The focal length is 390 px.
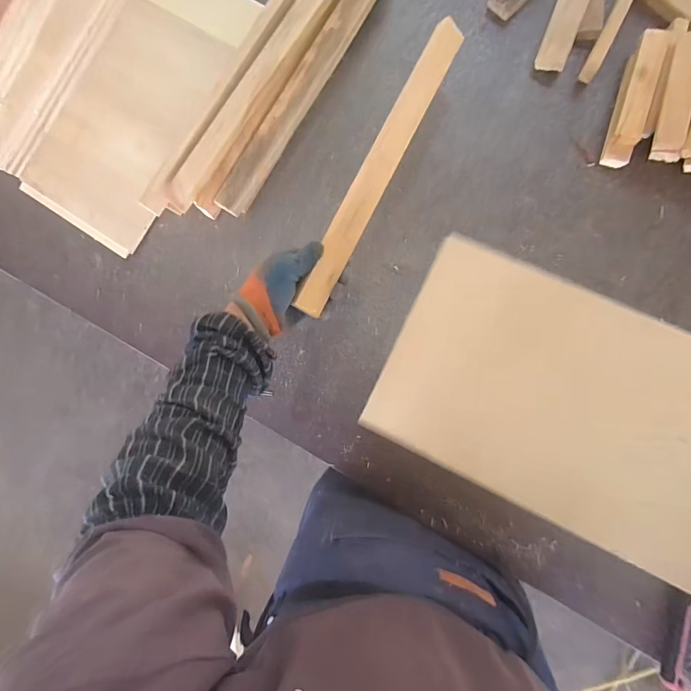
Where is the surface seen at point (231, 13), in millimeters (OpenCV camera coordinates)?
(-185, -543, 639)

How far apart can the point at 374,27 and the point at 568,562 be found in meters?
0.845

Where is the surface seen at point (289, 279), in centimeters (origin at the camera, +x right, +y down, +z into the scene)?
(-6.7, -7.8, 46.7)

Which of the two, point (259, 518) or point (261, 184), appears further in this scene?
point (259, 518)

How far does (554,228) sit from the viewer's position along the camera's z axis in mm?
568

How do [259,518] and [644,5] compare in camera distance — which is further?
[259,518]

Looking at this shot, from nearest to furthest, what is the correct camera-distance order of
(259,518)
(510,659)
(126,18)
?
1. (510,659)
2. (126,18)
3. (259,518)

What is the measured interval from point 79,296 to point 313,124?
0.482 meters

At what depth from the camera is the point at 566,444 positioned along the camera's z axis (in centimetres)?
41.0

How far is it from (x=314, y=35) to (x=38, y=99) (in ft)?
1.468

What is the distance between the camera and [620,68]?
22.68 inches

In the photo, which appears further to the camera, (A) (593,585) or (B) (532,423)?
(A) (593,585)

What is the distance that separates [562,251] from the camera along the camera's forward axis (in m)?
0.565

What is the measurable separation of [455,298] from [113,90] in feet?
2.144

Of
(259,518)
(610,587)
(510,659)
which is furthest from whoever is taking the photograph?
(259,518)

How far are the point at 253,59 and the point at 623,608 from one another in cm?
92.9

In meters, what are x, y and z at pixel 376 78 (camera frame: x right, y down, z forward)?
(0.048, -0.415, 0.607)

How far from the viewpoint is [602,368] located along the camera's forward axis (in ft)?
1.289

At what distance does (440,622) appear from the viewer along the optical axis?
12.66 inches

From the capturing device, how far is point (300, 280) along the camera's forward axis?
0.486 meters

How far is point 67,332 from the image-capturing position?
1505mm

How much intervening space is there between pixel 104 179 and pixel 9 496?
4.914ft

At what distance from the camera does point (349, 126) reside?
23.94 inches
